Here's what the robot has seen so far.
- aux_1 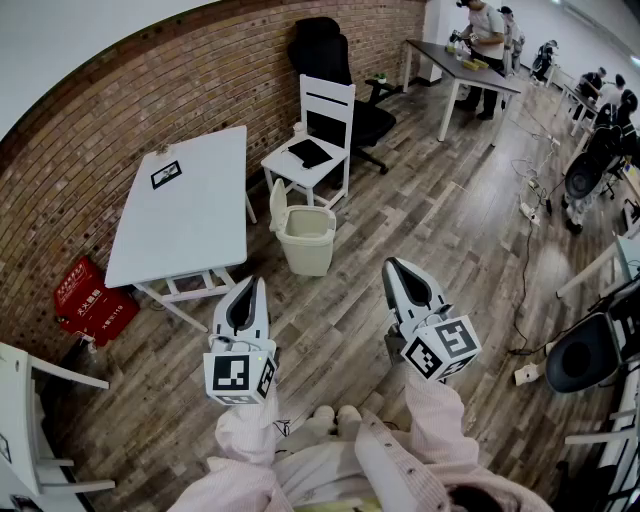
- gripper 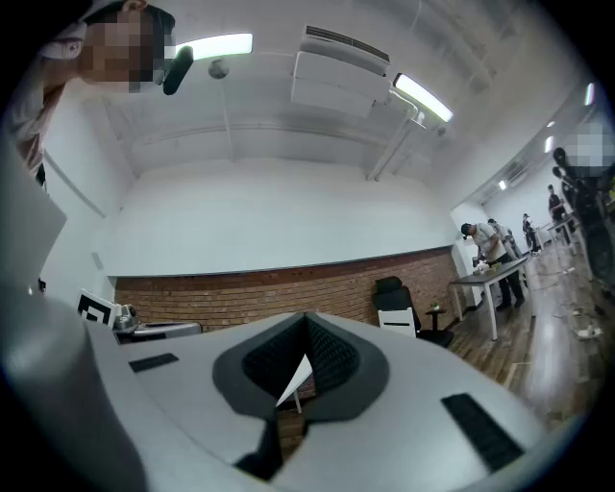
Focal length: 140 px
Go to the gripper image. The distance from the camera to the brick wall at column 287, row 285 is 1.43 m.
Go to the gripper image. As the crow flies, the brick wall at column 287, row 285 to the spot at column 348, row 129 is 2.33 m.
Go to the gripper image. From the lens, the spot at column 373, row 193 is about 2.10 m away.
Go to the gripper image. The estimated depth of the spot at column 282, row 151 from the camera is 1.87 m.
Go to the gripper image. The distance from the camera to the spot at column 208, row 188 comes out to 1.52 m.
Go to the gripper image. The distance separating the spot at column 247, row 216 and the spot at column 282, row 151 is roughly 1.14 m.
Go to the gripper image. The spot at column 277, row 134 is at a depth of 1.62 m.
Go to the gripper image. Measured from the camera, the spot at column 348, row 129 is 1.82 m away.
